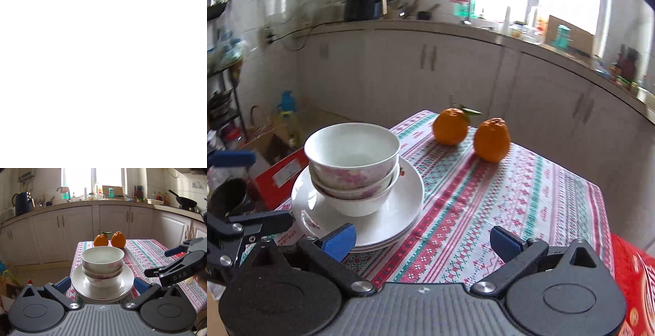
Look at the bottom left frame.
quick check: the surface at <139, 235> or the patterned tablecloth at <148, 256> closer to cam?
patterned tablecloth at <148, 256>
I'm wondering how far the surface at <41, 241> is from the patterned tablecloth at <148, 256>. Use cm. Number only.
119.0
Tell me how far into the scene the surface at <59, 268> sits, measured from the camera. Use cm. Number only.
128.4
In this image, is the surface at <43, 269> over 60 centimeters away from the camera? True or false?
True.
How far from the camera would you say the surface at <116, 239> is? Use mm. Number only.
489
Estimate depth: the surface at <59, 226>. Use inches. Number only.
40.0
